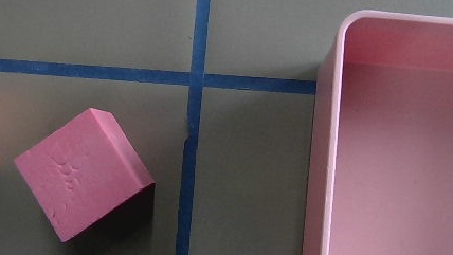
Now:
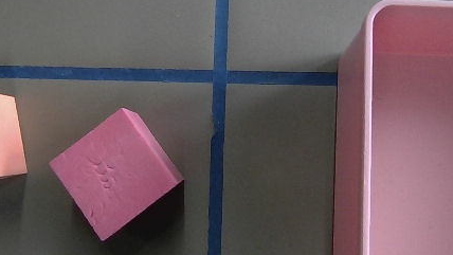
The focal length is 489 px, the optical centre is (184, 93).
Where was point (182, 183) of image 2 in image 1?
[152, 186]
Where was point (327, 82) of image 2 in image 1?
[306, 90]
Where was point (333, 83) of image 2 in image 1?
[312, 91]
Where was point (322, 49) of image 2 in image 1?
[302, 56]
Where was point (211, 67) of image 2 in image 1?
[188, 69]
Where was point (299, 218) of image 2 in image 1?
[269, 228]
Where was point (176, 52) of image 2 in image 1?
[153, 52]
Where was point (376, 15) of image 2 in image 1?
[349, 27]
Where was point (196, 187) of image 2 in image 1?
[167, 191]
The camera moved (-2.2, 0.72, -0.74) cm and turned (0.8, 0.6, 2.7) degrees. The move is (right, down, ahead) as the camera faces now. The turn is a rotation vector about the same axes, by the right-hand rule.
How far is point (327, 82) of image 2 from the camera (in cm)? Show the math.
In image 1: (306, 90)
Lens distortion: small
With the camera's turn undone = (306, 90) rotated by (-0.8, -0.6, -2.7) degrees = (300, 91)
Shift in x = 300 − 327 = -27 px
Pixels from centre = 300 − 184 = 116 px
Depth = (focal length × move right − pixels from centre × move ahead) ÷ shift = (489 × (-2.2) − 116 × (-0.74)) ÷ (-27) = (-1075.8 − (-85.84)) ÷ (-27) = -989.96 ÷ (-27) = 36.7 cm
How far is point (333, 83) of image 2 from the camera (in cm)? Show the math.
In image 1: (312, 91)
Lens distortion: small
With the camera's turn undone = (312, 91) rotated by (-0.8, -0.6, -2.7) degrees = (306, 92)
Shift in x = 306 − 333 = -27 px
Pixels from centre = 306 − 184 = 122 px
Depth = (focal length × move right − pixels from centre × move ahead) ÷ shift = (489 × (-2.2) − 122 × (-0.74)) ÷ (-27) = (-1075.8 − (-90.28)) ÷ (-27) = -985.52 ÷ (-27) = 36.5 cm
